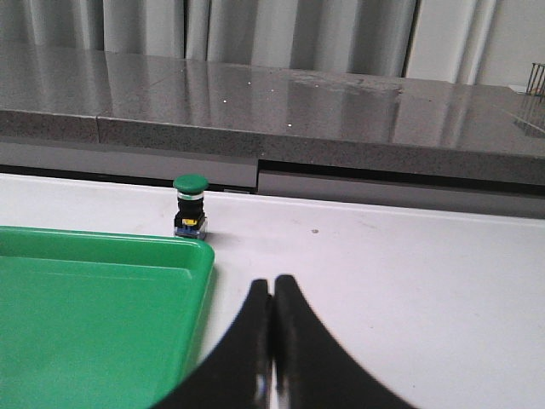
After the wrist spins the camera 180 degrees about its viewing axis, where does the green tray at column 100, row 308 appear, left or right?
right
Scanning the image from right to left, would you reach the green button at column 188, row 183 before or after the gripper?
after
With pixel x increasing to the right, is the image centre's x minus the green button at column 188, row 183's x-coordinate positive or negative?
positive
